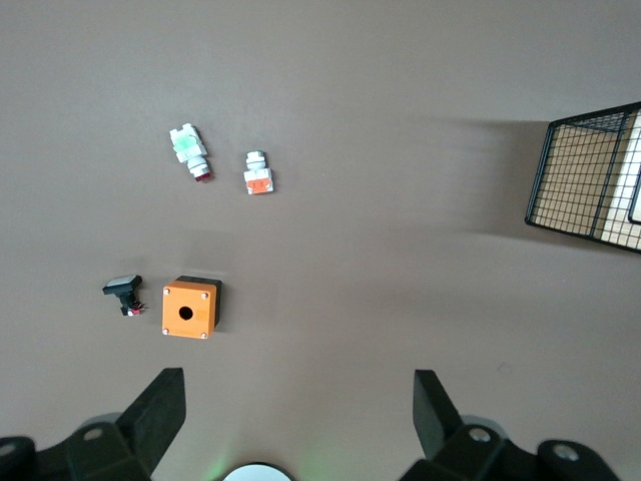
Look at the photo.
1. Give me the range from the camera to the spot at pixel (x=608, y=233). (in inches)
17.8in
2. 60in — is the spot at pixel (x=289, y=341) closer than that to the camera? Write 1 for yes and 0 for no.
1
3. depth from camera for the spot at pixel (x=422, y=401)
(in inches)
5.5in
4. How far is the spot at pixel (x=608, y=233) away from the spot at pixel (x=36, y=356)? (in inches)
34.9in
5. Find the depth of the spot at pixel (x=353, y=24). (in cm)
56.2cm
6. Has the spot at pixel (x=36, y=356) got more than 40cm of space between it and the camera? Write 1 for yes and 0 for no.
1
